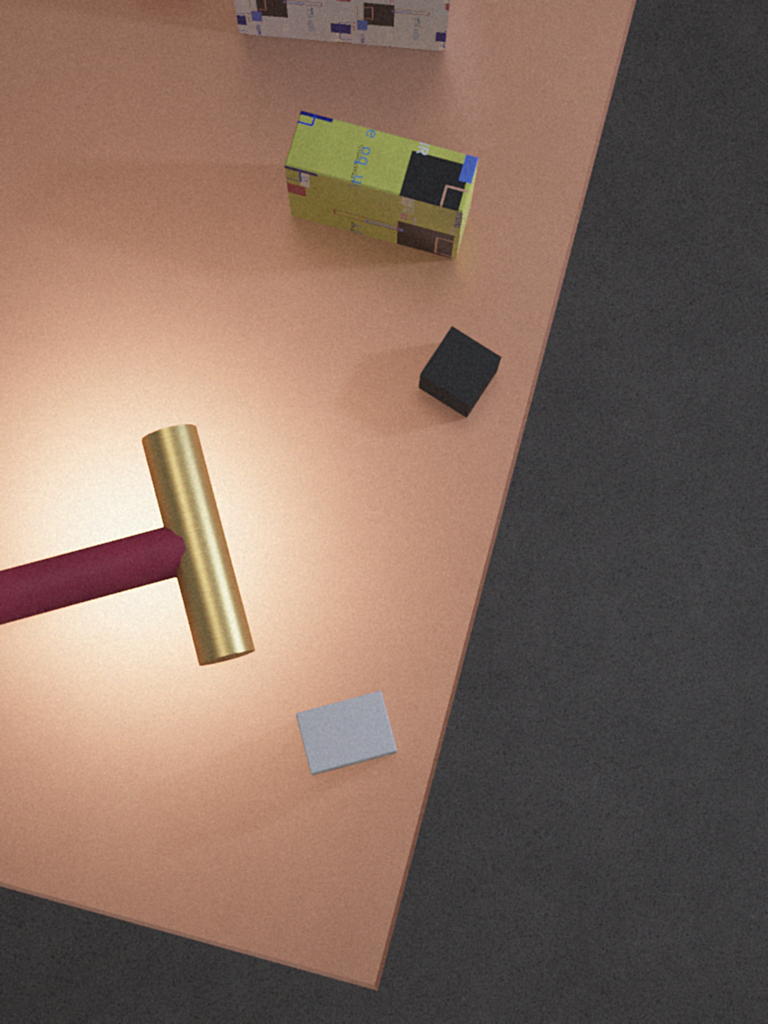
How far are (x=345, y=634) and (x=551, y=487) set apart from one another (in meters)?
0.939

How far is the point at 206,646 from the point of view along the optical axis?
788mm

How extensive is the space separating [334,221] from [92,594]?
21.4 centimetres

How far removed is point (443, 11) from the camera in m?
0.818

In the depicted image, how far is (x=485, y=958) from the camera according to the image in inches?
65.14

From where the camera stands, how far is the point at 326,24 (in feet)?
2.766

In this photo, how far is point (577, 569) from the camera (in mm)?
1717

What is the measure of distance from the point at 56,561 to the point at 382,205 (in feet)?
0.730

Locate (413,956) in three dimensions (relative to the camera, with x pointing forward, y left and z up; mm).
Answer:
(1654, -28, -426)

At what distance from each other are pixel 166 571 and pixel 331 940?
185mm

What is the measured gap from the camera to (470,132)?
2.806ft

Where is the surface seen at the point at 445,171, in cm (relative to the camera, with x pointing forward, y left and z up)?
(77.9, -2.8, 15.4)

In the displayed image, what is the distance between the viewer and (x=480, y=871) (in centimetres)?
166.8

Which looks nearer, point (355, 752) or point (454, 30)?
point (355, 752)

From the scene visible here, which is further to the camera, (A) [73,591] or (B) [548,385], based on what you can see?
(B) [548,385]

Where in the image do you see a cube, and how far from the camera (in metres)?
[459,371], 0.807 metres

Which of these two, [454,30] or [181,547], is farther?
[454,30]

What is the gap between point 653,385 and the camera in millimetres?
1749

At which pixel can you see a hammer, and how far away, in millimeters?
(152, 557), 793 millimeters
